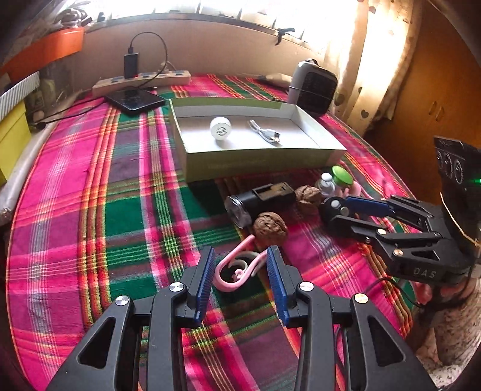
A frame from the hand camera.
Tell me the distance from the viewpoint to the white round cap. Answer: Approx. 8.7 inches
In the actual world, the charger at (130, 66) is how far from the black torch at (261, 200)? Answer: Approx. 17.5 inches
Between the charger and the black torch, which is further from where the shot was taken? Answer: The charger
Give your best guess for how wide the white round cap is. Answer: Approx. 1.1 inches
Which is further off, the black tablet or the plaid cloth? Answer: The black tablet
